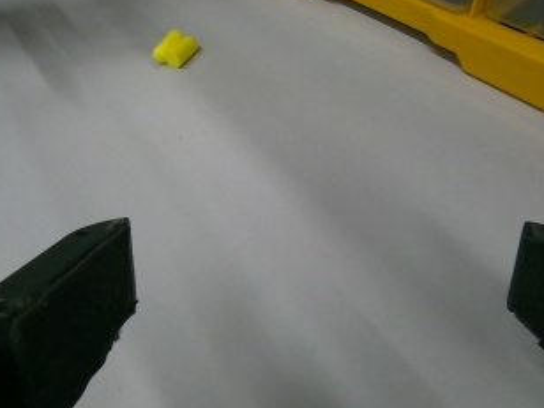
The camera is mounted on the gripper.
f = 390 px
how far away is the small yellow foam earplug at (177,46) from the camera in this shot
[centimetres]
Approximately 24.6 cm.

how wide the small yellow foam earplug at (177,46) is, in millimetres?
About 26 mm, judging by the image.

